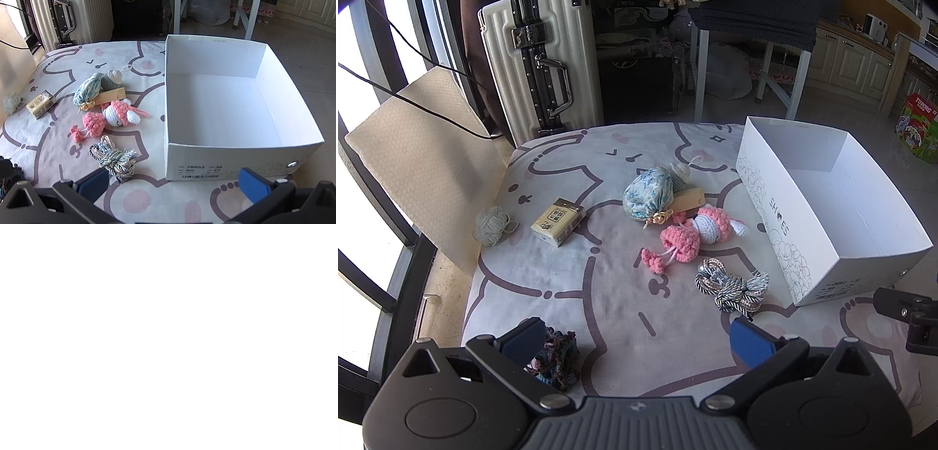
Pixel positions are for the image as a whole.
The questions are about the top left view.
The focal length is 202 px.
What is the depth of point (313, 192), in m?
0.07
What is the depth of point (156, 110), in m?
0.45
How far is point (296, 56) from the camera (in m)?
1.01
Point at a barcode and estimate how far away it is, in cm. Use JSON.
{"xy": [199, 176], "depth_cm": 33.0}
